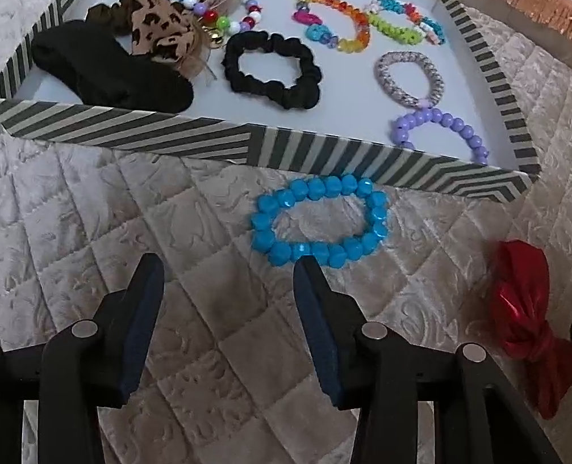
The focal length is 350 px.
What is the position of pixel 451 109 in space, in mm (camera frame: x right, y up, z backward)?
(126, 85, -228)

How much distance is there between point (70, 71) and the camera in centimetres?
14.5

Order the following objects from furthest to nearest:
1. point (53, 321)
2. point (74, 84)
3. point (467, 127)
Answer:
1. point (467, 127)
2. point (74, 84)
3. point (53, 321)

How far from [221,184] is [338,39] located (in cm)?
14.6

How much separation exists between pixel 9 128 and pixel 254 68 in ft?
0.51

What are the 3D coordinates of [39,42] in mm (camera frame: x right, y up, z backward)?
(-138, 106, -141)

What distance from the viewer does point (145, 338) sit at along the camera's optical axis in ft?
0.29

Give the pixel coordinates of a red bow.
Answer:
(527, 327)

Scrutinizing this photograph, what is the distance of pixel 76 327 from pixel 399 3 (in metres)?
0.35

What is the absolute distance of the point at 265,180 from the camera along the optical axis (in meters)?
0.18

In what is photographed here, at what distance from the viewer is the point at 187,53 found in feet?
0.56

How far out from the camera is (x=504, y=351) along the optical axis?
164 mm

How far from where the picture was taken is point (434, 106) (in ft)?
0.74

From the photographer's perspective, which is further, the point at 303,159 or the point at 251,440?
the point at 303,159

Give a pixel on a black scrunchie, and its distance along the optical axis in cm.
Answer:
[271,70], 20.5 cm

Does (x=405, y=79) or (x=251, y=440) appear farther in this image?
(x=405, y=79)

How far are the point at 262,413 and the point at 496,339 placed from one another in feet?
0.43

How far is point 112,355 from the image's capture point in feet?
0.23

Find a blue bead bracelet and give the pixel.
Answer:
[321, 228]

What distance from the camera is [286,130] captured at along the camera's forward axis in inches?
5.77

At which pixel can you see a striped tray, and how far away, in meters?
[141,134], 0.153 meters
